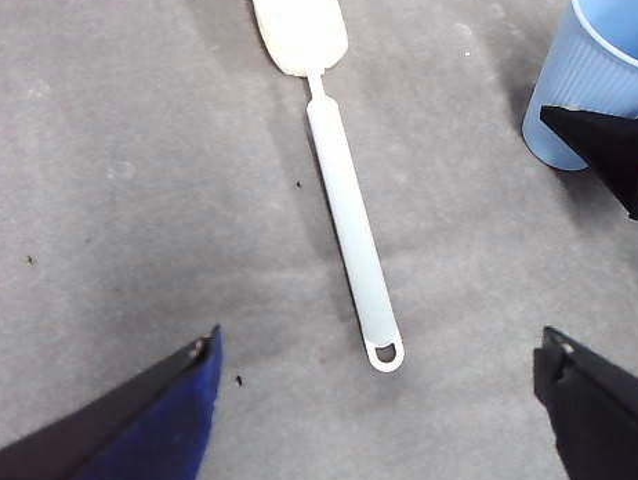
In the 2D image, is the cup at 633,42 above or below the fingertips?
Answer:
above
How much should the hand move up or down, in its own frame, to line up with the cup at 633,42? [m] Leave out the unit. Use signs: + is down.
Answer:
-0.042
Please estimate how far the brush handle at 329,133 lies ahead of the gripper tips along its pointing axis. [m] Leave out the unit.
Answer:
0.248
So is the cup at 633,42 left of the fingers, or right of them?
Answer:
right
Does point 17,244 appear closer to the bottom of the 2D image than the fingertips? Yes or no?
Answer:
no
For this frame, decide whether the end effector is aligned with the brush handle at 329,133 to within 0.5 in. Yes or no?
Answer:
no
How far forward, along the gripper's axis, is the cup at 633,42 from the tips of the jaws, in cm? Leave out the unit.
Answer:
27.4
